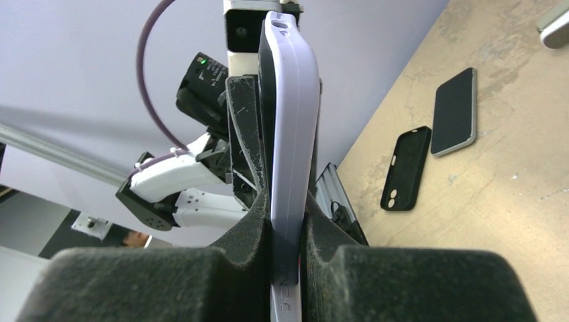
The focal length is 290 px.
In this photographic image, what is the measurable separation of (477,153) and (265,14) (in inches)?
13.09

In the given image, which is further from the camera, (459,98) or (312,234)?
(459,98)

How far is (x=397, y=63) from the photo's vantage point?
68.3cm

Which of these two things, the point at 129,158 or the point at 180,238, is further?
the point at 180,238

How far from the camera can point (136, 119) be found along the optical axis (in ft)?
2.353

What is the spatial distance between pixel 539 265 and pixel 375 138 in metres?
0.417

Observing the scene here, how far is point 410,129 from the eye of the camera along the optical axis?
0.544 m

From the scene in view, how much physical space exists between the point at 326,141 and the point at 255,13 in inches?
22.78

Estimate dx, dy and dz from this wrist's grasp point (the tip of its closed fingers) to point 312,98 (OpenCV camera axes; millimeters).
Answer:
(8, -34, -70)

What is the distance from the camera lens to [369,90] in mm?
713

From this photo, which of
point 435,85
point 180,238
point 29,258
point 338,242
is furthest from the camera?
point 29,258

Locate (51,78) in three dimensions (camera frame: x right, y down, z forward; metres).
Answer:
(-0.552, -0.203, 0.665)

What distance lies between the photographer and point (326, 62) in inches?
26.86

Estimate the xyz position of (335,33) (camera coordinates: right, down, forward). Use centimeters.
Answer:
(10.2, -29.9, 65.4)

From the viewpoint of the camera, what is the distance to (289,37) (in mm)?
84

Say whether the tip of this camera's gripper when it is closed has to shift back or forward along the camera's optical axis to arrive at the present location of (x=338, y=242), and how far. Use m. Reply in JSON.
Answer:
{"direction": "back", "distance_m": 0.068}

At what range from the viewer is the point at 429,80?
21.90 inches

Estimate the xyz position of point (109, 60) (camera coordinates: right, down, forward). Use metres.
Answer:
(-0.408, -0.239, 0.649)

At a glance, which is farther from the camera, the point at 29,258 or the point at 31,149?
the point at 29,258

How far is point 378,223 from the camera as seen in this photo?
20.33 inches

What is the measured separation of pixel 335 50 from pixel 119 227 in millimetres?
1093

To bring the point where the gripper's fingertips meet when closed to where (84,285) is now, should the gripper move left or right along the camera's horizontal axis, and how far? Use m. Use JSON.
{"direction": "left", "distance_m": 0.021}

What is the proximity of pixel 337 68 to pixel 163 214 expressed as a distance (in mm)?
493

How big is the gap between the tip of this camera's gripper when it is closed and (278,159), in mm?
65

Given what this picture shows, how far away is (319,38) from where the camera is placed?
25.90 inches

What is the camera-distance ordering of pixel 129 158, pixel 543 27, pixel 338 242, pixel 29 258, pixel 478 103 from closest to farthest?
1. pixel 338 242
2. pixel 543 27
3. pixel 478 103
4. pixel 129 158
5. pixel 29 258

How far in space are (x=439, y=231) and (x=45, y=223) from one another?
11.182ft
